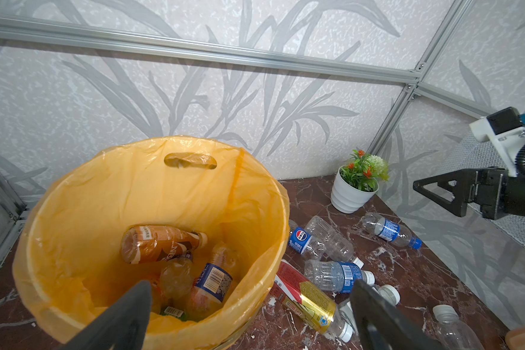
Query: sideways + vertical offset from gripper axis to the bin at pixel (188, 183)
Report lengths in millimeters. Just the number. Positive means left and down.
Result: 110, 87
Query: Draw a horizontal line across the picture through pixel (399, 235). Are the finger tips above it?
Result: no
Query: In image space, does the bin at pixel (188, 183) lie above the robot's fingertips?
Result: yes
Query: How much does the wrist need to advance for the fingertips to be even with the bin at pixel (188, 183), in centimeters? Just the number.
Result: 27.0
